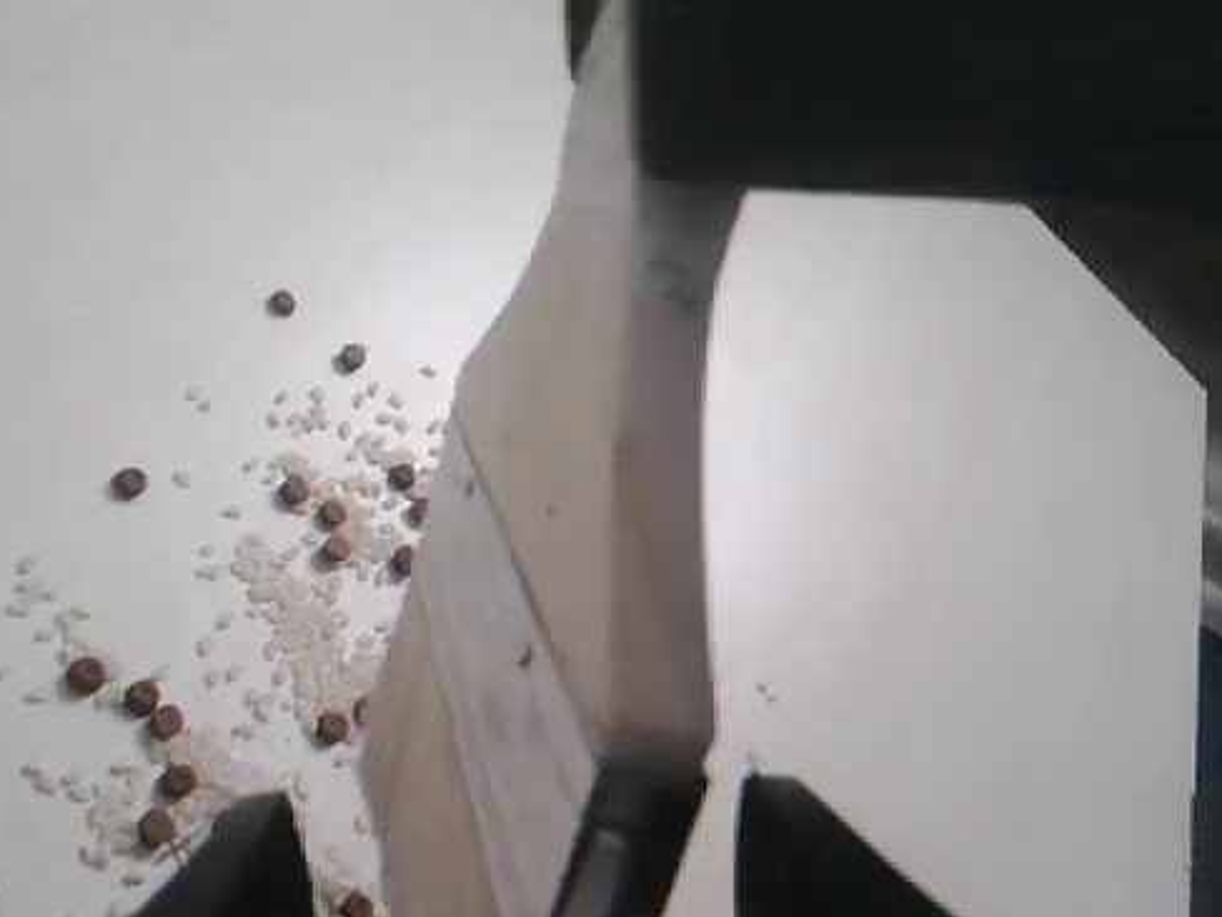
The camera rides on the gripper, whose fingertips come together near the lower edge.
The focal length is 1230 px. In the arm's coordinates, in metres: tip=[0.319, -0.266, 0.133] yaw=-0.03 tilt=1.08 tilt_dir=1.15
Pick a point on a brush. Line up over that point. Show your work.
Brush: at (542, 702)
Going straight down, the gripper lands at: (523, 873)
Gap right in the image ≈ -0.005 m
Gap up in the image ≈ 0.013 m
Image right, in the arm's axes = (cos(yaw), sin(yaw)) = (cos(-0.03), sin(-0.03)) = (1.000, -0.030)
Image up, in the arm's axes = (-sin(yaw), cos(yaw)) = (0.030, 1.000)
Move = gap right * image right + gap up * image up = -0.005 * (1.000, -0.030) + 0.013 * (0.030, 1.000) = (-0.005, 0.013) m
Goal = tip + move = (0.319, -0.266) + (-0.005, 0.013) = (0.314, -0.253) m
Distance to move = sqrt((-0.005)^2 + 0.013^2) = 0.014 m
Lined up before the move (within 0.02 m)? 0.014 < 0.02, so yes
